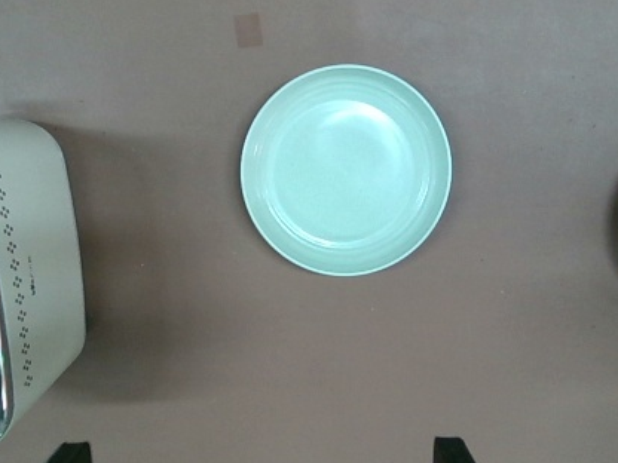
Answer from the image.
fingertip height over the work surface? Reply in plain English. The tips are 415 mm up.
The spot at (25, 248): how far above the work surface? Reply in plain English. It's 127 mm up.
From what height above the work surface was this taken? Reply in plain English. The camera is at 565 mm.
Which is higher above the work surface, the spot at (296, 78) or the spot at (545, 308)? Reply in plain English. It's the spot at (296, 78).
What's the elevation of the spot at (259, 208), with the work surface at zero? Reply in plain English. It's 17 mm up.
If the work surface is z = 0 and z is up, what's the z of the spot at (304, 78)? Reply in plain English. Its height is 19 mm.
